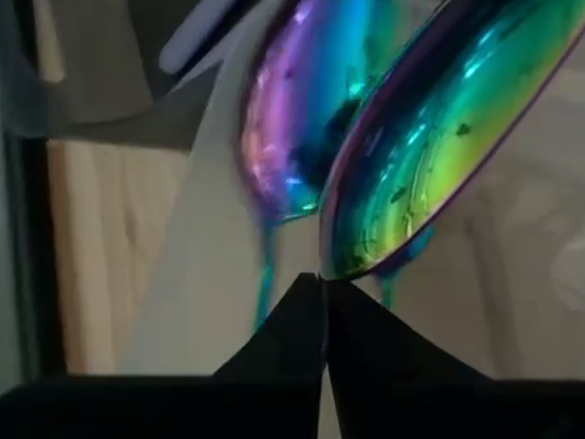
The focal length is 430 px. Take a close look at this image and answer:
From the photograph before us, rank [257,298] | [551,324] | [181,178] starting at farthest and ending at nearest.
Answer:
[181,178] → [257,298] → [551,324]

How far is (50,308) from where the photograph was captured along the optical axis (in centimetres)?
25.8

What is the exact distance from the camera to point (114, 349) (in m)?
0.241

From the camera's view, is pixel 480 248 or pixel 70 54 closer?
pixel 480 248

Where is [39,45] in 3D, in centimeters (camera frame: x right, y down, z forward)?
(-16.8, -11.6, 27.9)

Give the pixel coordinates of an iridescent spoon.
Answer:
(443,129)

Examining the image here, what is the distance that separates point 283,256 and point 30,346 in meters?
0.171

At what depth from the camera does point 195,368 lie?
0.709 feet

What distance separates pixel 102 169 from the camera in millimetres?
253

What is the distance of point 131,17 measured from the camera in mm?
241

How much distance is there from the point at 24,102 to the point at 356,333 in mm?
161

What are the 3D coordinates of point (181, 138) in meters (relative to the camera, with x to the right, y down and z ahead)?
(-0.055, -0.040, 0.208)

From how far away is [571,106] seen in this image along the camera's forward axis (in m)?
0.150

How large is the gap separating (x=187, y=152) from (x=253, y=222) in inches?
2.04

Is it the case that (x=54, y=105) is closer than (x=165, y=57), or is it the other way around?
(x=54, y=105)

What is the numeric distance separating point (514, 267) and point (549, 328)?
0.023 metres

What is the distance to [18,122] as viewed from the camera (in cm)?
15.7

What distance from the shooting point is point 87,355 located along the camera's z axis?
250 millimetres
